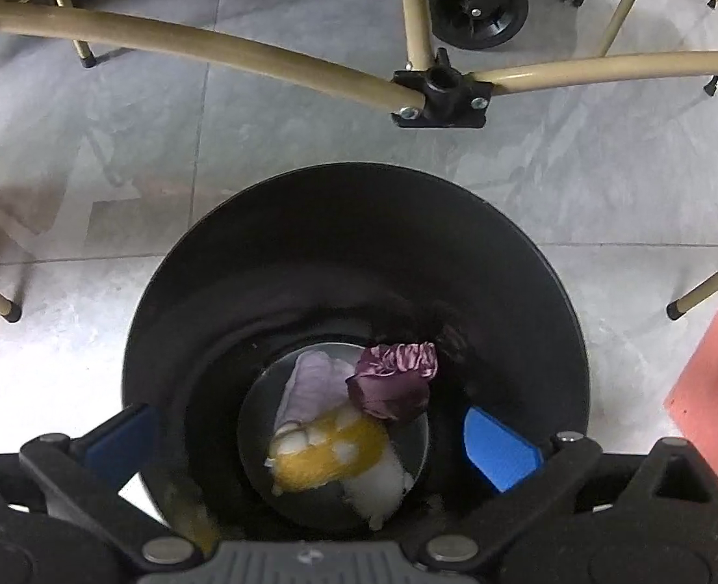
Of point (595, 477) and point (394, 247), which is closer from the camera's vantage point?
point (595, 477)

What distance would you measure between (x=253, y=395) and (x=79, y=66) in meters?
0.601

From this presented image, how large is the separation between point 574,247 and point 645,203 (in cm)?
17.3

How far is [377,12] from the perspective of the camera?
27.98 inches

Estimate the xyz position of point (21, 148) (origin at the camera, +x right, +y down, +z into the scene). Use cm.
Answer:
(-48.1, -20.9, 55.1)

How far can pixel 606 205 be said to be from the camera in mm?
603

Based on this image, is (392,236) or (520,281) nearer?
(520,281)

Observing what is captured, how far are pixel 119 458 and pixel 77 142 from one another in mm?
611

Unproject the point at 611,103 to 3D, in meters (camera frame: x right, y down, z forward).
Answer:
(0.430, -0.310, 0.689)

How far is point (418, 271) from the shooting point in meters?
0.312

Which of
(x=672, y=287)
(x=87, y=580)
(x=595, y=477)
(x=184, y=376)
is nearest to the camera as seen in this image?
(x=87, y=580)

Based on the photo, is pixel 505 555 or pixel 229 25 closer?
pixel 505 555

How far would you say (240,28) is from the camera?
26.35 inches

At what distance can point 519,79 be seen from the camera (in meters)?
0.217

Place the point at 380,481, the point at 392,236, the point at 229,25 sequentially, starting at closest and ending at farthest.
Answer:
1. the point at 392,236
2. the point at 380,481
3. the point at 229,25

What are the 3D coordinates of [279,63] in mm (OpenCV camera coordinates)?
(-32, -97, 187)

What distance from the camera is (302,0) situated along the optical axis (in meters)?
0.707

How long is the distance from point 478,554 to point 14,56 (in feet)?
3.142

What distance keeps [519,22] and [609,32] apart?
0.511 ft

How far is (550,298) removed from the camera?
236 millimetres

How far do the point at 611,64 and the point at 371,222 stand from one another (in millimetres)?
163

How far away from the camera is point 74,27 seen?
14.9 cm

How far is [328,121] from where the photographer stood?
0.604 meters
